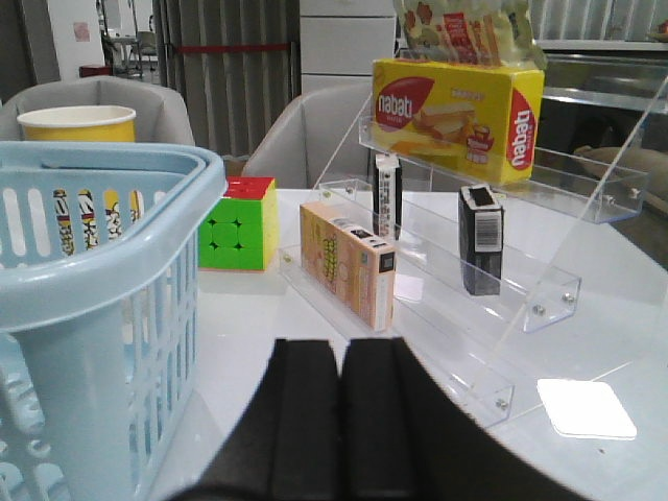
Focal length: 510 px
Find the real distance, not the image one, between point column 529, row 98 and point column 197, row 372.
approx. 35.6 cm

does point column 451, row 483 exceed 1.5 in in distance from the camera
yes

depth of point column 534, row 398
approx. 41.1 cm

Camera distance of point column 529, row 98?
approx. 41.7 cm

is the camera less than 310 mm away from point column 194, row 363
no

